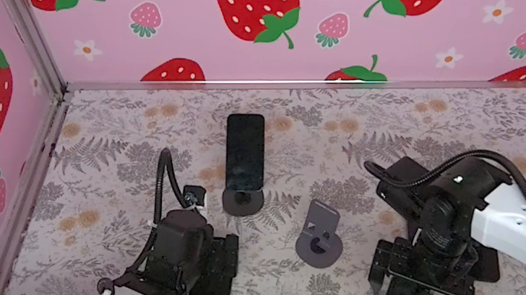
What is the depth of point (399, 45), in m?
1.192
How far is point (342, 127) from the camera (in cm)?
116.0
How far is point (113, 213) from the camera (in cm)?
101.9
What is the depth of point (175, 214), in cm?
73.7
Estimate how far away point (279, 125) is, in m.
1.160
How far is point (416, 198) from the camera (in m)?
0.631
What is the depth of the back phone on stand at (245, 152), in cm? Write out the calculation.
Real size ≈ 14.0 cm
Edges: (245, 114), (245, 189)
Size in pixels = 189 - 114 = 75 px
Focal length ≈ 530 px
Depth = focal length · real size / size in pixels = 530 · 14.0 / 75 = 98.9 cm
